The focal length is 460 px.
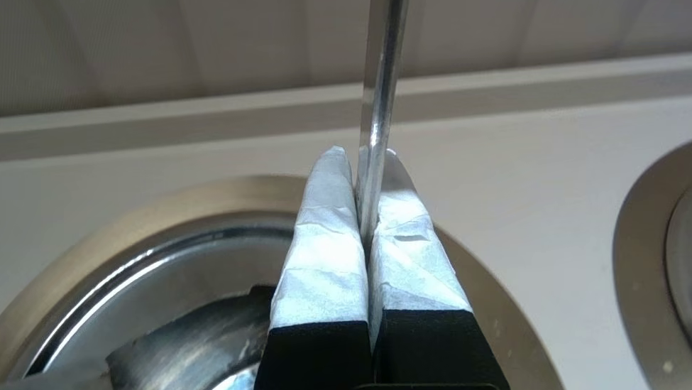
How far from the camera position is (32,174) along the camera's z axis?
32.4cm

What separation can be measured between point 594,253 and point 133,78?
0.319 metres

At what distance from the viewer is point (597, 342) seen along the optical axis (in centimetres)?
24.4

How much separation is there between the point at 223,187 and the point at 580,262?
222 millimetres

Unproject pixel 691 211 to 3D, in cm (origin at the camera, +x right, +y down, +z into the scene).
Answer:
(20.7, 1.0, 28.9)

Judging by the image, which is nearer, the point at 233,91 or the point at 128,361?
the point at 128,361

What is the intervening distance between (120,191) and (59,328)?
10.4cm

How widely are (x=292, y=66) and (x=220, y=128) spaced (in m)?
0.069

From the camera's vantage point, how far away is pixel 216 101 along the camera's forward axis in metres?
0.325

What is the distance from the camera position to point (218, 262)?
0.271m

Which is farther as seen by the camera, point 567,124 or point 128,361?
point 567,124

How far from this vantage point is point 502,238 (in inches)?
11.19

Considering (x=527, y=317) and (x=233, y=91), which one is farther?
(x=233, y=91)

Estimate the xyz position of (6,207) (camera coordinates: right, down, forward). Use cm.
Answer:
(-23.8, 0.9, 30.4)

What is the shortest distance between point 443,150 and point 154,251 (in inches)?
8.05

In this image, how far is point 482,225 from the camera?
0.290 m

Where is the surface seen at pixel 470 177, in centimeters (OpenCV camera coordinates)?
(8.2, -1.1, 31.4)

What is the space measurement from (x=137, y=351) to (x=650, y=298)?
27.5 centimetres

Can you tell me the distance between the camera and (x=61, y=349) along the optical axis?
236 mm

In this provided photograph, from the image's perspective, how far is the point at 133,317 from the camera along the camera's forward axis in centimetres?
24.9

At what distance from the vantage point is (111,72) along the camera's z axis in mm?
308
